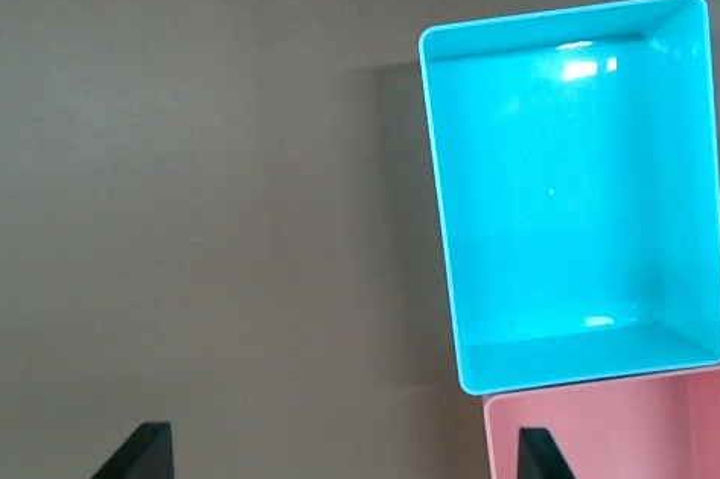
### For someone facing the lens head-on, which arm, right or left, could reach the blue bin located at (573, 128) without crossing their body?
(A) right
(B) left
(B)

### To centre the blue bin located at (573, 128) by extending the frame, which side should I extend, left or right?
(A) right
(B) left
(A)

### If you stood where the camera is, facing the same way, which way, left or right, would you turn your head to look straight at the pink bin located at (664, 443)?
(A) right
(B) left
(A)

